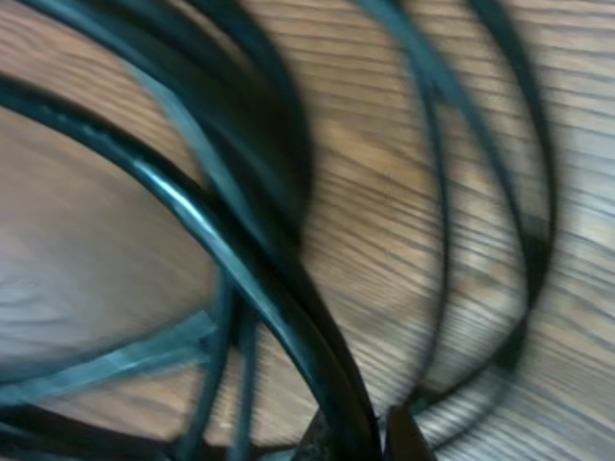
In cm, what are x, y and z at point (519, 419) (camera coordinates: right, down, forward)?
(8.5, 7.6, 20.3)

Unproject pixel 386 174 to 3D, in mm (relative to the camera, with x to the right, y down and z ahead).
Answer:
(37, -25, 241)

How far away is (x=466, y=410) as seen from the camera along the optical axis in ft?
0.701

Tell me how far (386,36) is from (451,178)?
0.249 ft

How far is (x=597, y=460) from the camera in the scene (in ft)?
0.612

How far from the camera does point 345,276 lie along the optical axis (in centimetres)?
24.8

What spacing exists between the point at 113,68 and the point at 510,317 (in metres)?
0.274

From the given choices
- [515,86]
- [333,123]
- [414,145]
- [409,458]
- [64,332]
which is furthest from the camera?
[64,332]

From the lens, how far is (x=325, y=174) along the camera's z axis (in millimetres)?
257

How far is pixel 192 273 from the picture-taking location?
0.295 metres

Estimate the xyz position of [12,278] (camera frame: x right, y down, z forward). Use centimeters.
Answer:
(-19.0, 3.1, 37.3)

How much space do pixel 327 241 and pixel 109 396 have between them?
16.4 centimetres

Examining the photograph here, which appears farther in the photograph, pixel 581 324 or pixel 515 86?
pixel 515 86

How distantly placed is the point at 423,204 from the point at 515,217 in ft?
0.133

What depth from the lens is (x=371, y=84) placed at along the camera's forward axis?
0.249 meters

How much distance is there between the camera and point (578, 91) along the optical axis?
0.659 ft

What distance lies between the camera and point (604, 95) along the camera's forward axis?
195 millimetres

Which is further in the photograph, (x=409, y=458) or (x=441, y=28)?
(x=441, y=28)

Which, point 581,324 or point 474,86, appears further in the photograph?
point 474,86

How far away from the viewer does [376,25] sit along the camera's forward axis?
25.0cm

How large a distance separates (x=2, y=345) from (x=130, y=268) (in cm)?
12.3

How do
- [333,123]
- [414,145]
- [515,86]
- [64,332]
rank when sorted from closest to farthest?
[515,86] → [414,145] → [333,123] → [64,332]
